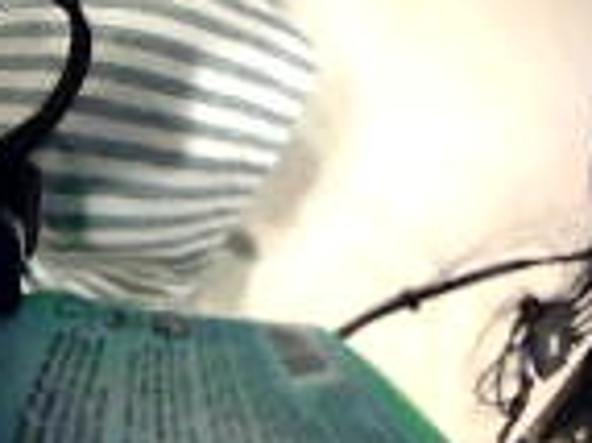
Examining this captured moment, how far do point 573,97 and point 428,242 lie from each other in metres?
0.194

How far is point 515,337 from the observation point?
0.835ft

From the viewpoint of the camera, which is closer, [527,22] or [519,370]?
[527,22]

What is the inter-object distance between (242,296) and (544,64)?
0.956ft

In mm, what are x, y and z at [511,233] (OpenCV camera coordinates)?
(175, 16, 242)

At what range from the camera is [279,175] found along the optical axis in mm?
196

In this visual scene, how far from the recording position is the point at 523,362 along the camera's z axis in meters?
0.294

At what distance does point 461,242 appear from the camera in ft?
0.767

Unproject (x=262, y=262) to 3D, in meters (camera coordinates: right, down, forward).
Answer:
(-0.021, 0.026, 0.210)

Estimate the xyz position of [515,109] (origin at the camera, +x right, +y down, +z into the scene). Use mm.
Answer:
(165, -81, 210)

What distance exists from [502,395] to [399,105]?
340 mm

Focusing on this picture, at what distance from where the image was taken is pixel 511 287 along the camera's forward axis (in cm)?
26.0

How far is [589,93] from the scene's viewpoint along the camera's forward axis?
0.218 meters

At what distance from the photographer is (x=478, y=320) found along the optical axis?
263 mm

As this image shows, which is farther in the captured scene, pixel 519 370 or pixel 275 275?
pixel 519 370

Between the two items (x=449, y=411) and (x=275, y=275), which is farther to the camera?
(x=449, y=411)

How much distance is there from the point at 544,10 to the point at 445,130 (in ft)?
0.506

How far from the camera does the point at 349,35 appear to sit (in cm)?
17.8

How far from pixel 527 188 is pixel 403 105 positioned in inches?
5.35

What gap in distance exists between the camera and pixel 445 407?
29.2 centimetres

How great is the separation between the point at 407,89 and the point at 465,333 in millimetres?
213
